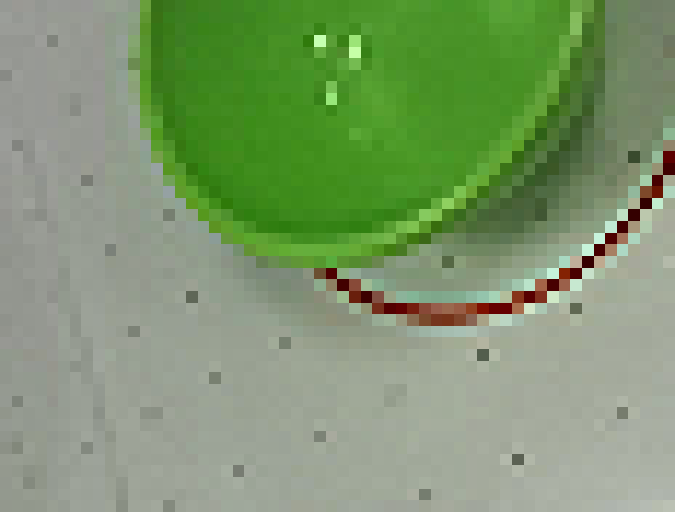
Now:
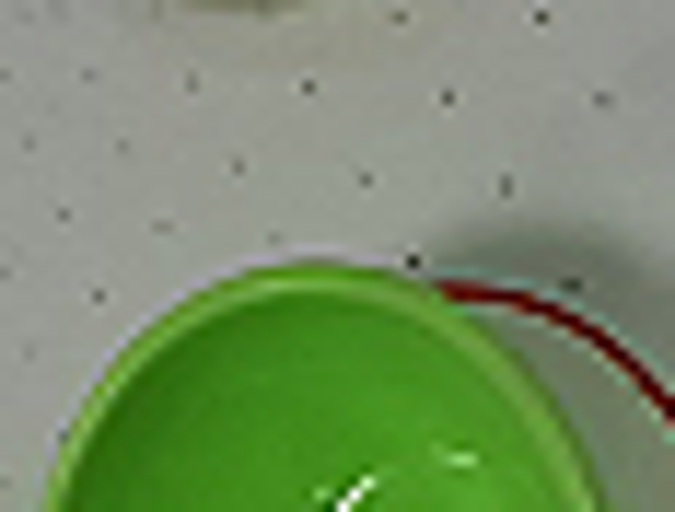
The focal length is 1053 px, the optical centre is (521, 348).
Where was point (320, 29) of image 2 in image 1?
out of view
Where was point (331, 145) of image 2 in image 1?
out of view
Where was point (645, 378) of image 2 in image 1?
out of view
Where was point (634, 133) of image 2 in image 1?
out of view
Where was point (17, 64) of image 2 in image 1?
out of view
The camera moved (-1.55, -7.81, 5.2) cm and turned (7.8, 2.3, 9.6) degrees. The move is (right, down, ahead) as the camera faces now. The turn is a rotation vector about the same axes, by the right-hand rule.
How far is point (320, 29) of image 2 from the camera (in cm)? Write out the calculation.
Match in image 1: out of view, so can't triangulate
Estimated depth ≈ 24.2 cm
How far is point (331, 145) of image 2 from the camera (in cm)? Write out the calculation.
Match in image 1: out of view, so can't triangulate
Estimated depth ≈ 23.7 cm
